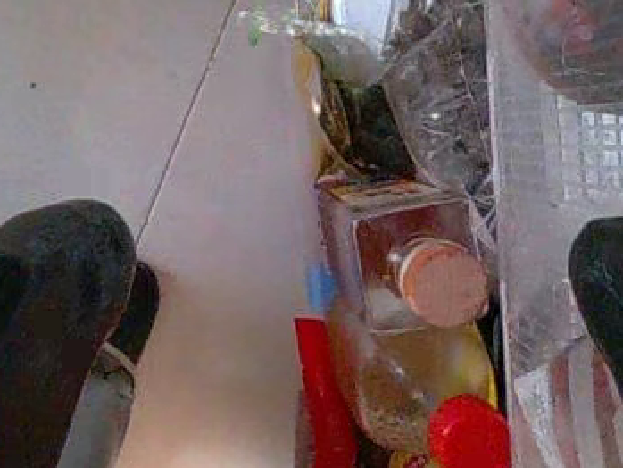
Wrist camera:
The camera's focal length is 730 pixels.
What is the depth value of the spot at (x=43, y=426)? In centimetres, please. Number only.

7.9

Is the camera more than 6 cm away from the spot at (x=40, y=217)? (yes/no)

yes

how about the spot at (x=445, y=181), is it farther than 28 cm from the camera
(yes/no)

yes

